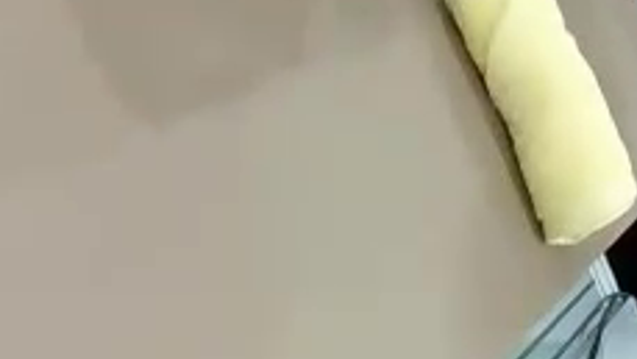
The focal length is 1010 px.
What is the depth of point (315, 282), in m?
0.524
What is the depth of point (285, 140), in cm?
54.2
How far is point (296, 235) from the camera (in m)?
0.522
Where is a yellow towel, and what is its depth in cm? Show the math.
Location: (574, 157)
Edges: (502, 115), (594, 76)
Size in pixels = √((594 − 502)² + (115 − 76)²) = 100 px
True size ≈ 7.5 cm
Depth = focal length × true size ÷ size in pixels = 1010 × 7.5 ÷ 100 = 75.8 cm
